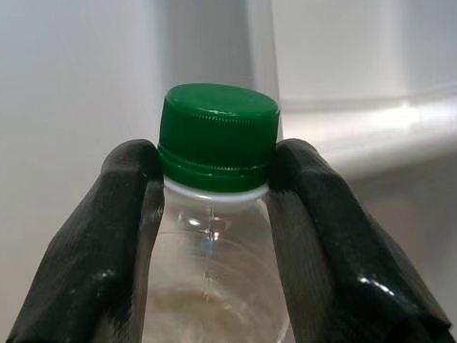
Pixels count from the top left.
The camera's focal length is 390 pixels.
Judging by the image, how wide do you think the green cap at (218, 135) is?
Around 2.7 cm
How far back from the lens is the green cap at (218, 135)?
Around 8.4 cm
